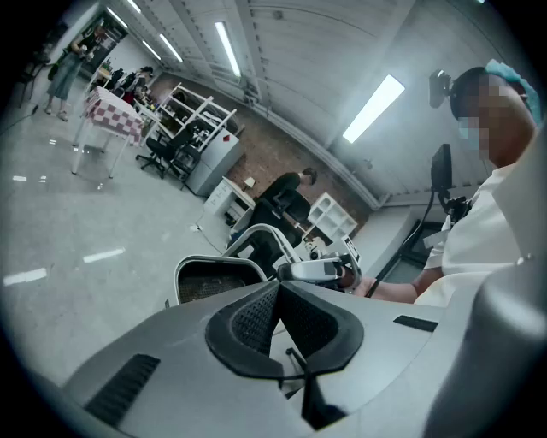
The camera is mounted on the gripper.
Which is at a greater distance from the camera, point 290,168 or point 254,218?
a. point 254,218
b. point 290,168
b

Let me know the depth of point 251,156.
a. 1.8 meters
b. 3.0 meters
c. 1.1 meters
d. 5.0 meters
b

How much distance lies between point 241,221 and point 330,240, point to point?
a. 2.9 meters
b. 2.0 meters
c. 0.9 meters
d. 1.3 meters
b

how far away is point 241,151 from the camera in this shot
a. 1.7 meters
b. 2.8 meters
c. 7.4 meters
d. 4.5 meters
b

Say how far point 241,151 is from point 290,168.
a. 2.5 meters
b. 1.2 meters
b

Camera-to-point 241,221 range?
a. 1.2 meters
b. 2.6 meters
b

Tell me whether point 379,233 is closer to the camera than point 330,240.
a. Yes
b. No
a

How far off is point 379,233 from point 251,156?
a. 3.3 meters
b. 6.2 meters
a

